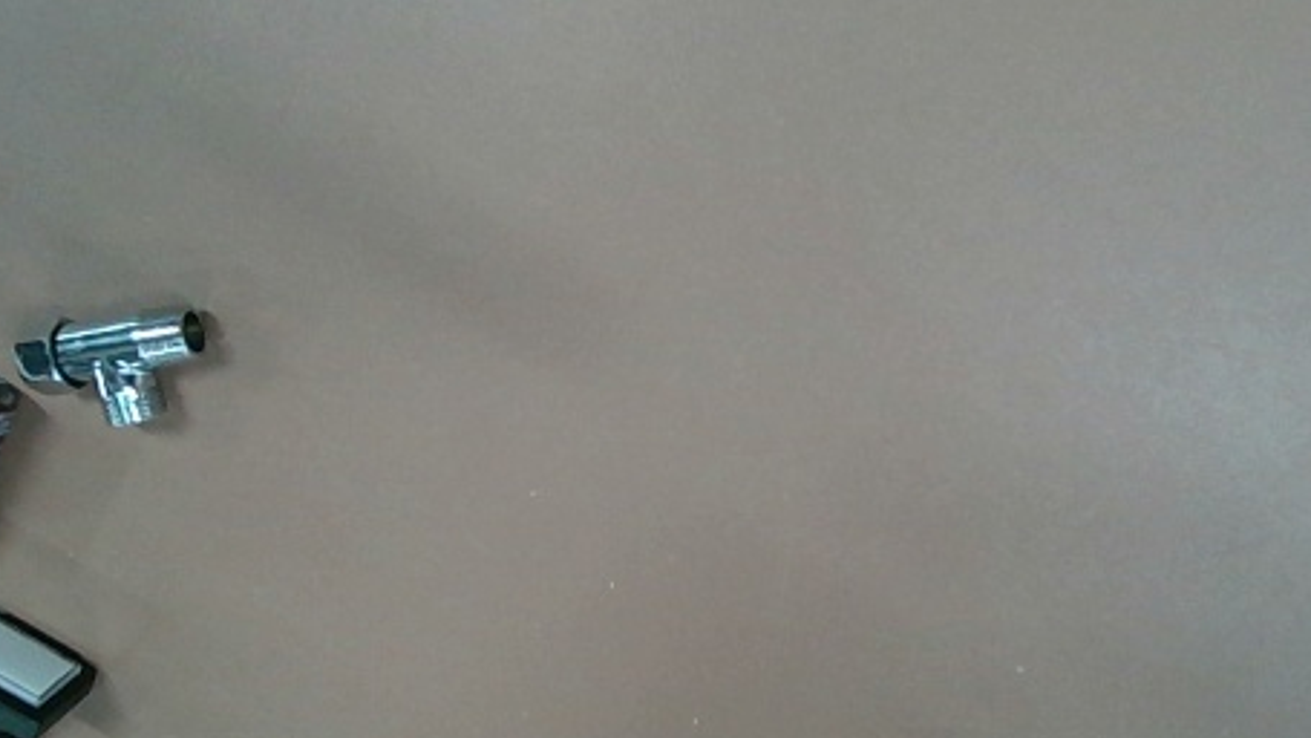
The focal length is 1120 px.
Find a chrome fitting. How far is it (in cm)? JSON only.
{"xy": [110, 358], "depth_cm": 37.2}
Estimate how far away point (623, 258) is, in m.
0.371
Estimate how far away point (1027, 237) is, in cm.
36.0
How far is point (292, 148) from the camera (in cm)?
37.2
